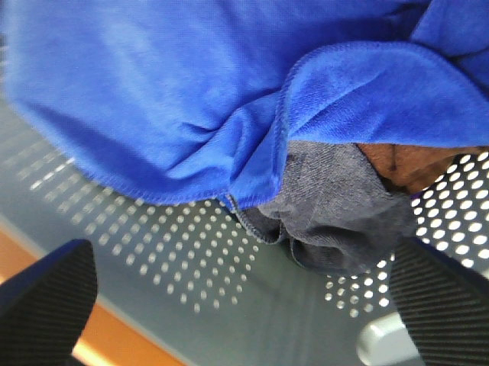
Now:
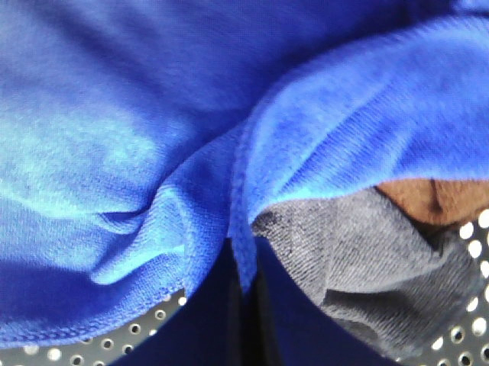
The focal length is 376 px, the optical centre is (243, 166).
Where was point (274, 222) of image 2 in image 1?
[292, 160]
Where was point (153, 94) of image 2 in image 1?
[246, 57]
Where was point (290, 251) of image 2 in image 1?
[298, 178]
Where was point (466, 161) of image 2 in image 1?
[411, 133]
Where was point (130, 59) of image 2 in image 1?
[241, 34]
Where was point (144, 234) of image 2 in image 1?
[214, 142]
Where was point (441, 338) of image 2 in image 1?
[384, 260]
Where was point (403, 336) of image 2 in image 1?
[360, 256]
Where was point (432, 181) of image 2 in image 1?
[393, 148]
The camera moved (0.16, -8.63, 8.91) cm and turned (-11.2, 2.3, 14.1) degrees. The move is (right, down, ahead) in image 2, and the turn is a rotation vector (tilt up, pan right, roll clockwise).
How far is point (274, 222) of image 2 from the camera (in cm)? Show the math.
Same point in image 1: (292, 160)
Lens distortion: small
Without the rotation = (292, 160) rotated by (11.2, -2.3, -14.1) degrees = (266, 76)
Disparity in y = 76 − 222 = -146 px
Pixels from centre = 76 − 166 = -90 px
Depth = (focal length × move down − pixels from centre × move ahead) / disparity = (376 × (-8.63) − (-90) × 8.91) / (-146) = (-3244.88 − (-801.9)) / (-146) = -2442.98 / (-146) = 16.7 cm
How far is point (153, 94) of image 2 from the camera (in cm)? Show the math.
Same point in image 1: (246, 57)
Lens distortion: small
Without the rotation = (246, 57) rotated by (11.2, -2.3, -14.1) degrees = (192, -23)
Disparity in y = -23 − 94 = -117 px
Pixels from centre = -23 − 166 = -189 px
Depth = (focal length × move down − pixels from centre × move ahead) / disparity = (376 × (-8.63) − (-189) × 8.91) / (-117) = (-3244.88 − (-1683.99)) / (-117) = -1560.89 / (-117) = 13.3 cm
